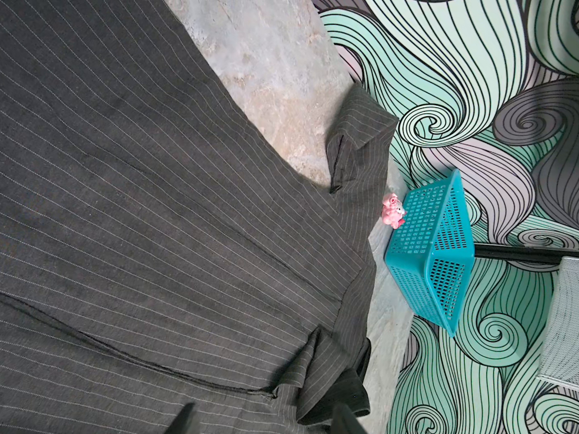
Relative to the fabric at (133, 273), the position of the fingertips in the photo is lower.
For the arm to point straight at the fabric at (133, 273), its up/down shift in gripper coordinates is 0.046 meters down.
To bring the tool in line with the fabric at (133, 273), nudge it left.
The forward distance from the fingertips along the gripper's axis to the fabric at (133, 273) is 0.171 meters.
